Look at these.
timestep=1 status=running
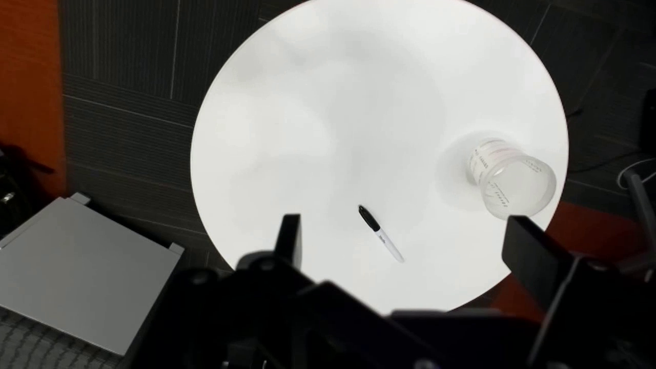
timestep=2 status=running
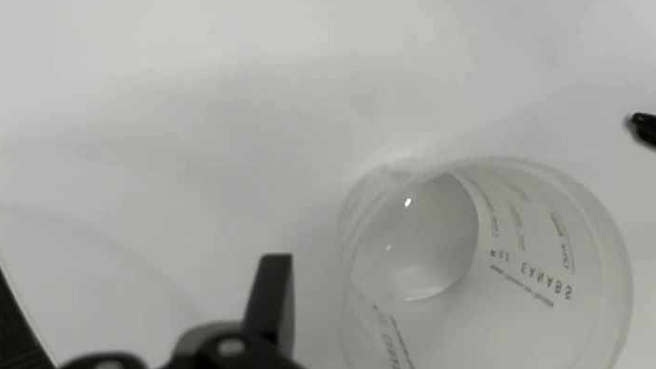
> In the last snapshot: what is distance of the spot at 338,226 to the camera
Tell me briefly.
The spot at 338,226 sits about 313 mm away.
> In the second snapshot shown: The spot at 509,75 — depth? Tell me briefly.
Its depth is about 311 mm.
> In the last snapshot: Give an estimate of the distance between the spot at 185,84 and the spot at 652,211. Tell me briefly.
About 226 mm.
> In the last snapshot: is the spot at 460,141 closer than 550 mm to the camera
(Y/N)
Y.
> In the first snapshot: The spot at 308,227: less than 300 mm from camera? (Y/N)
N.
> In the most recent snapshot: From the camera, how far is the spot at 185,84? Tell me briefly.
About 296 mm.
